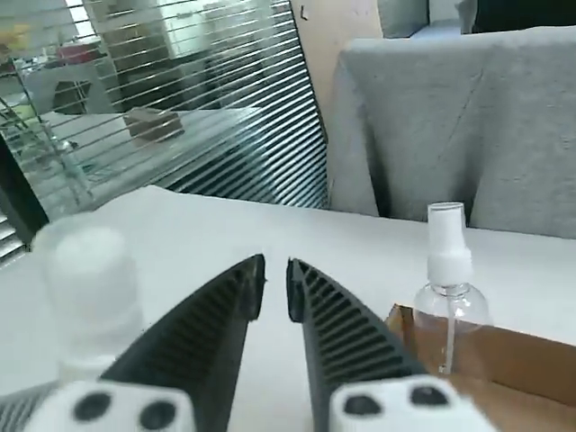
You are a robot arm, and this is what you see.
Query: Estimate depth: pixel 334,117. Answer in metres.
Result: 0.484
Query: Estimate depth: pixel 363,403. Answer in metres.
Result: 0.076
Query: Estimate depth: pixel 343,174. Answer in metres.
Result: 0.513
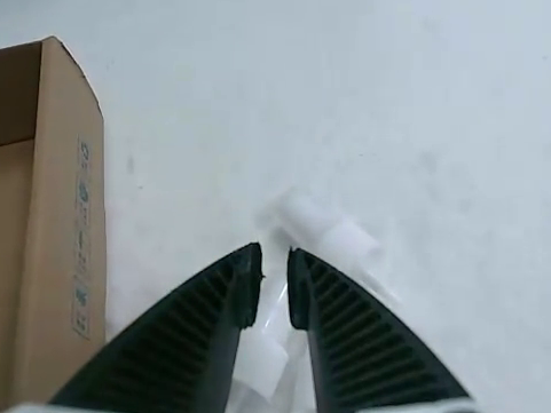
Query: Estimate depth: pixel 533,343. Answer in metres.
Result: 0.176
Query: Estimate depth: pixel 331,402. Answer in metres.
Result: 0.087
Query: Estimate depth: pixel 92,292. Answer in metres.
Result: 0.186
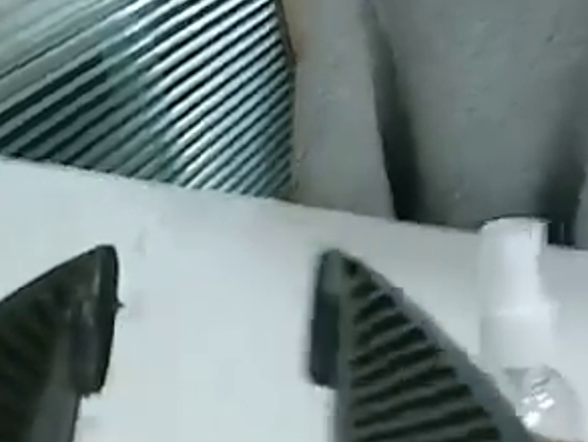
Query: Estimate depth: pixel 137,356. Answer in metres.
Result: 0.467
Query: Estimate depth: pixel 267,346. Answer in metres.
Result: 0.462
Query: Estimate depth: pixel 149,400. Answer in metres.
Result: 0.440
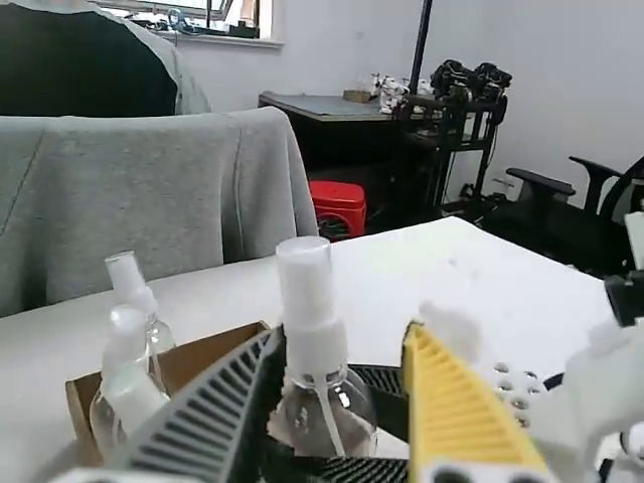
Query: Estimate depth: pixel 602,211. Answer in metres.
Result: 1.434
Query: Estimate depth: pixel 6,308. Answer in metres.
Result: 0.451
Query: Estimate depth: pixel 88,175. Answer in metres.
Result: 0.432
